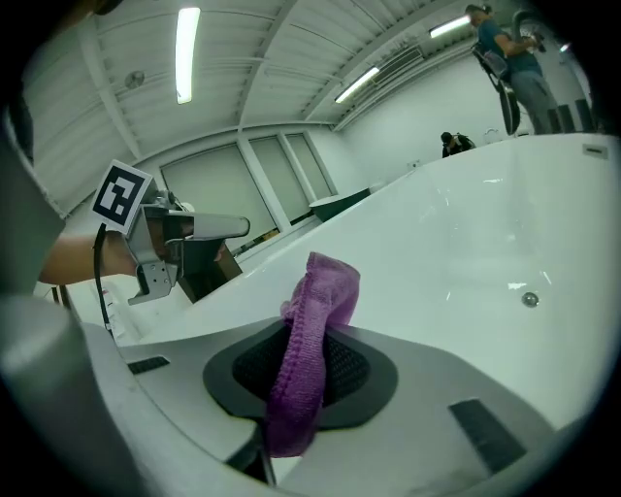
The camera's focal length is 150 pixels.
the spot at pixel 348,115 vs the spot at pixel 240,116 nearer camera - the spot at pixel 240,116
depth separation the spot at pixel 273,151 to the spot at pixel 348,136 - 3 feet
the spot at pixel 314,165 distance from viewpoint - 12 feet
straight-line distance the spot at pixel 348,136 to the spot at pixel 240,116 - 11 feet
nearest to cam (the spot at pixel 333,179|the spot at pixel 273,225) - the spot at pixel 273,225
